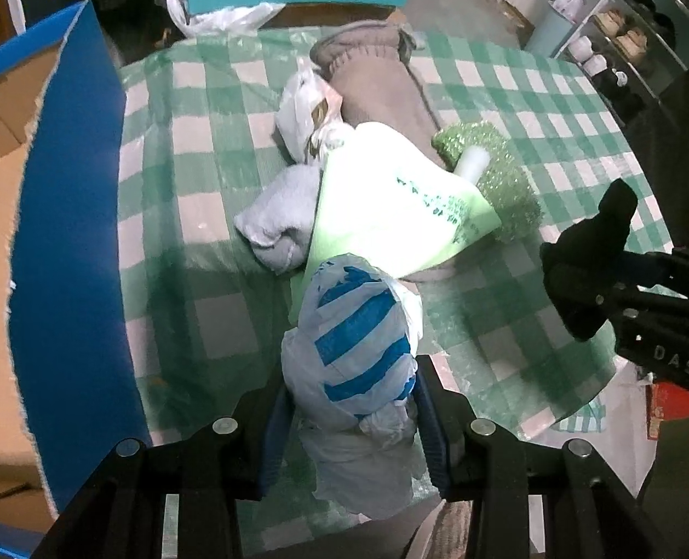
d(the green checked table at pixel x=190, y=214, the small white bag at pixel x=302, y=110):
4 inches
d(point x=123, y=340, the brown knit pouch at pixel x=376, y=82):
9 inches
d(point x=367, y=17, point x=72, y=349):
24 inches
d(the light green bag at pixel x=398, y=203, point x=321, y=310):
4 inches
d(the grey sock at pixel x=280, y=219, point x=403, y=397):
4 inches
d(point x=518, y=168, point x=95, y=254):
12 inches
